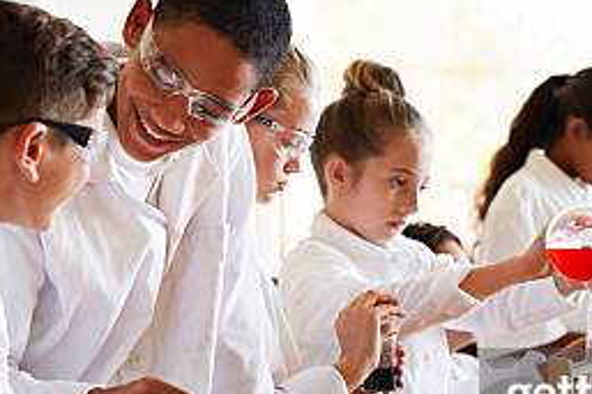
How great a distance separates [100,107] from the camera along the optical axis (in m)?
2.15

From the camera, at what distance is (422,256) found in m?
4.06

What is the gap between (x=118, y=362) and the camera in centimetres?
280

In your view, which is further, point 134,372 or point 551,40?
point 551,40

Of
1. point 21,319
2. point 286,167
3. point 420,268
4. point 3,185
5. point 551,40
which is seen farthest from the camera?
point 551,40

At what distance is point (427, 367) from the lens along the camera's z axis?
3945 mm

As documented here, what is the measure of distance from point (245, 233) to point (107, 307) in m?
0.42

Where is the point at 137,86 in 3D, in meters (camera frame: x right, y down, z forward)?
(-0.21, -0.15, 2.57)

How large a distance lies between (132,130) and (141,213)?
166 mm

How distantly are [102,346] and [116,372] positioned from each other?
0.11 metres

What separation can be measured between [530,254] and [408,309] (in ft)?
1.03

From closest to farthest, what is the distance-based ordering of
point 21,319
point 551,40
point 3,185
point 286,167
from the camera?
point 3,185 → point 21,319 → point 286,167 → point 551,40

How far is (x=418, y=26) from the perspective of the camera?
7814mm

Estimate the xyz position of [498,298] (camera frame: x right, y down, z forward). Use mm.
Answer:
(426, 213, 3988)

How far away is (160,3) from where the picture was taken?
2513 mm

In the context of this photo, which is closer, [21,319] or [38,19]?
[38,19]

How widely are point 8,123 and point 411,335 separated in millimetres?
1866

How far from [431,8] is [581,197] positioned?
103 inches

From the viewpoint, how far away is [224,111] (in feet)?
8.12

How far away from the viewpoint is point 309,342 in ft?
12.0

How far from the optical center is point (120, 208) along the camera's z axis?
8.94 feet

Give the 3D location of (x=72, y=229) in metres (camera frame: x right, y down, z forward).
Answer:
(-0.31, 0.05, 2.67)

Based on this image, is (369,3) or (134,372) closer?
(134,372)
